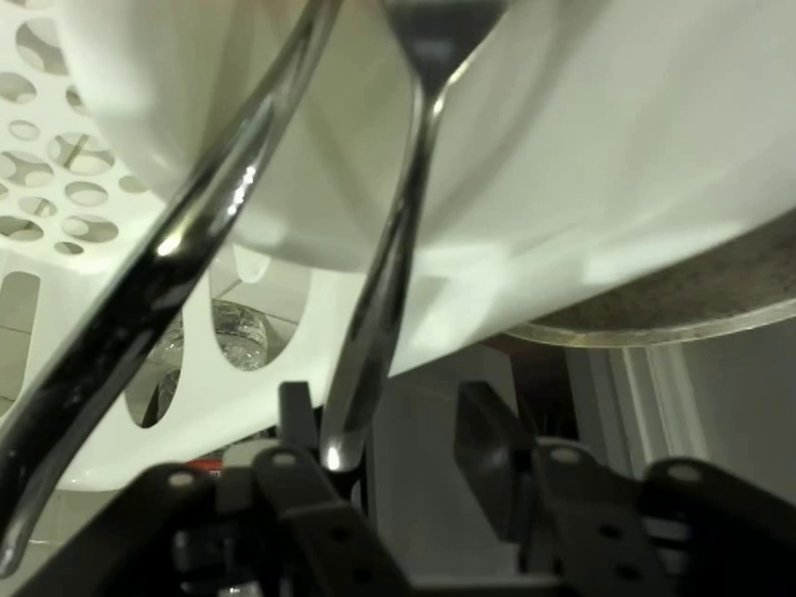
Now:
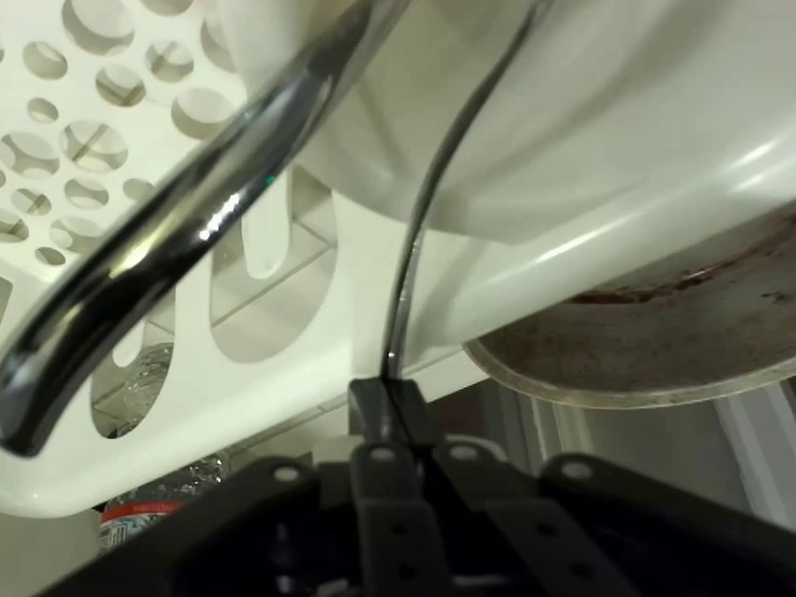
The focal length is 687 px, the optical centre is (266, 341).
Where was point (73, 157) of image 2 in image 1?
[66, 162]
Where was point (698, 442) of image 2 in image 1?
hidden
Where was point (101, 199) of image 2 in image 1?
[102, 193]
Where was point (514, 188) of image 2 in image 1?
[446, 240]
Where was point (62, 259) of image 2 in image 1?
[80, 249]
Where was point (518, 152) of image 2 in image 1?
[446, 207]
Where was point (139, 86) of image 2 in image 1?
hidden
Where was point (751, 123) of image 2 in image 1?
[665, 189]
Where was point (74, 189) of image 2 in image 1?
[75, 187]
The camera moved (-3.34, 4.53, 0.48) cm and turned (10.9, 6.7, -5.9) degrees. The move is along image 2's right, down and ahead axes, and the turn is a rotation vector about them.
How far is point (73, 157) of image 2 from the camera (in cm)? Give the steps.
Match in image 1: (66, 162)
Lens distortion: small
Corrected for the turn = (66, 162) rotated by (-10.9, -6.7, 5.9) degrees = (-3, 268)
Parallax in y = 268 - 157 = 111 px
Pixels from centre = 268 - 341 = -73 px
Depth = (focal length * move down - pixels from centre * move ahead) / parallax = (687 * 4.53 - (-73) * 0.48) / 111 = (3112.11 - (-35.04)) / 111 = 3147.15 / 111 = 28.4 cm
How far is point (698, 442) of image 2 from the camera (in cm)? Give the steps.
Match in image 1: hidden, so can't triangulate
Depth by eye ~ 131.2 cm
